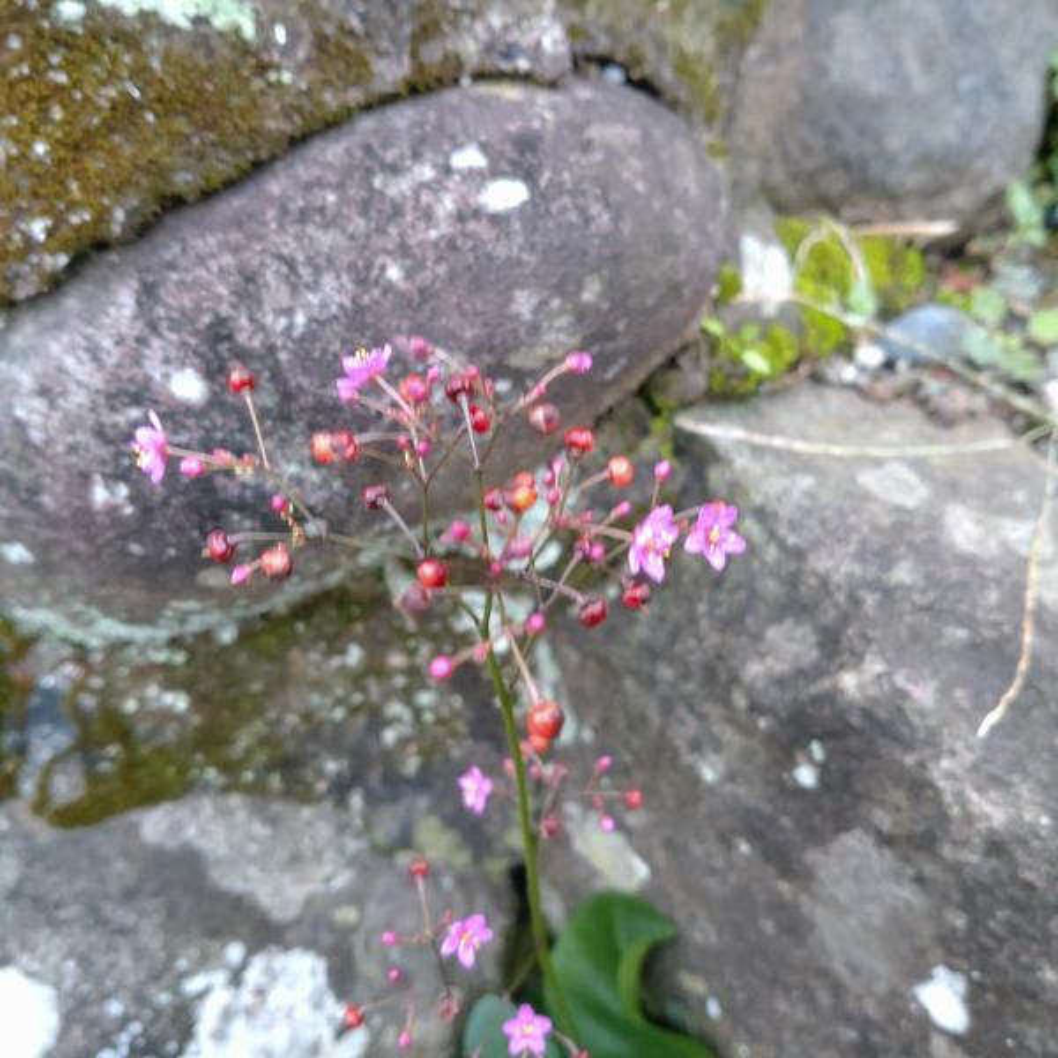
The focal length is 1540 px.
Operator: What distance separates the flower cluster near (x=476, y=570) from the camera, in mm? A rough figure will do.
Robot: 257 mm
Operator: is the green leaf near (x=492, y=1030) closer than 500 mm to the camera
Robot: yes
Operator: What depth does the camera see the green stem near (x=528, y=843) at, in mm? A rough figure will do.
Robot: 263 mm
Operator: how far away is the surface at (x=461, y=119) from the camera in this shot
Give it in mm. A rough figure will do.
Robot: 291 mm
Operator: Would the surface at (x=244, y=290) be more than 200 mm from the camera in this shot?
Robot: yes
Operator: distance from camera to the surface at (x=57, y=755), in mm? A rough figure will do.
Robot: 321 mm
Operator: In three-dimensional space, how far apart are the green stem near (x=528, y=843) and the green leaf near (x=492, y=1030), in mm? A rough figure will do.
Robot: 65 mm
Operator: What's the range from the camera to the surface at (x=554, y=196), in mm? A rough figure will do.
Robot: 294 mm
